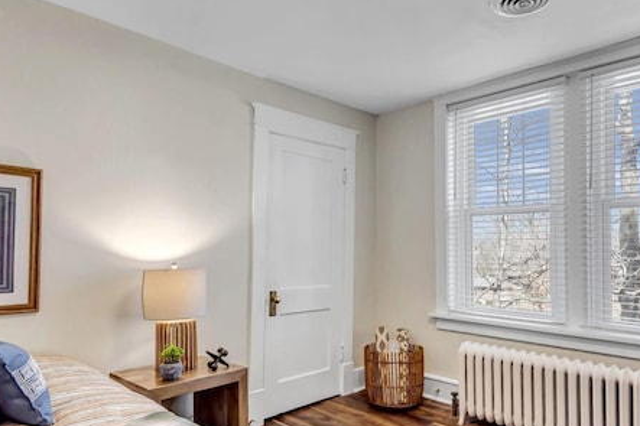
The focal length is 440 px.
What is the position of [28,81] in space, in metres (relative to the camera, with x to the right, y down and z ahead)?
(-1.40, -0.63, 2.31)

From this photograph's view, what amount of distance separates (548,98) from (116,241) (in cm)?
284

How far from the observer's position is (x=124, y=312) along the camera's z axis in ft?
8.25

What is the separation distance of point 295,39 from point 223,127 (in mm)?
760

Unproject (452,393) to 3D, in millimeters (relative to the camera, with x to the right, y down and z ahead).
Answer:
(990, 1344, 3118)

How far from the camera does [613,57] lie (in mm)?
2576

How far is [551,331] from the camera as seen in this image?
2.69m

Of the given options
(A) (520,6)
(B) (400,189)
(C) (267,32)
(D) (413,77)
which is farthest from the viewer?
(B) (400,189)

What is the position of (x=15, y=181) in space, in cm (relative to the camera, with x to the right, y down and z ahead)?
(-142, -14, 222)

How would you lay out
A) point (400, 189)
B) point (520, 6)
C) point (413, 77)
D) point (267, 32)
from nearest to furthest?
1. point (520, 6)
2. point (267, 32)
3. point (413, 77)
4. point (400, 189)

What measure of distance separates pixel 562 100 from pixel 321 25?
1.64m

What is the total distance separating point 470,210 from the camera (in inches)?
131

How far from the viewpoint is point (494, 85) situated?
3.15 m

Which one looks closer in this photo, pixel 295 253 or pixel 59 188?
pixel 59 188

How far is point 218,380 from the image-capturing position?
7.69 ft

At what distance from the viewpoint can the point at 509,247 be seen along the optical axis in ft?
10.1

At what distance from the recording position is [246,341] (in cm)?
302

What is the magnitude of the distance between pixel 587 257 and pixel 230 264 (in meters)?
2.30

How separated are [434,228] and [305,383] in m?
1.58

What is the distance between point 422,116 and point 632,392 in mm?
2449

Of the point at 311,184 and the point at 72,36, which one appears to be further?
the point at 311,184

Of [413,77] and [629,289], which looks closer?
[629,289]

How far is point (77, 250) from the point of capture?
238 centimetres
